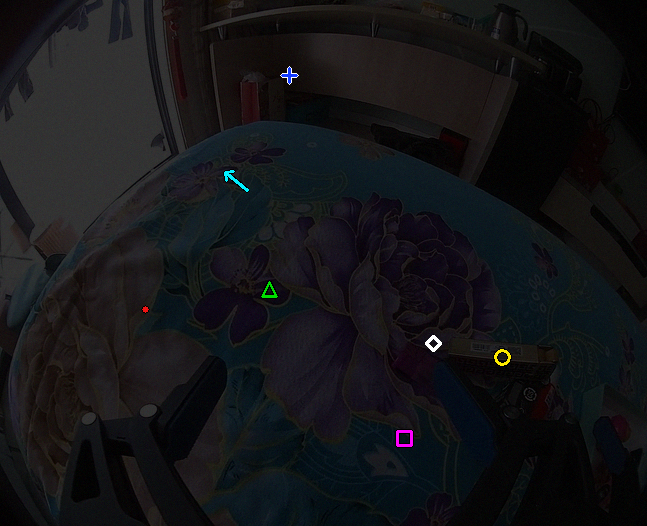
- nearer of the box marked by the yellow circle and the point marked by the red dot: The box marked by the yellow circle
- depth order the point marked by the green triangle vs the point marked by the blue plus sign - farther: The point marked by the blue plus sign
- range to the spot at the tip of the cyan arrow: 240 millimetres
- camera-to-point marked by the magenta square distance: 122 millimetres
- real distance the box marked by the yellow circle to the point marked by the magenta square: 77 millimetres
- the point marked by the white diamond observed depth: 158 millimetres
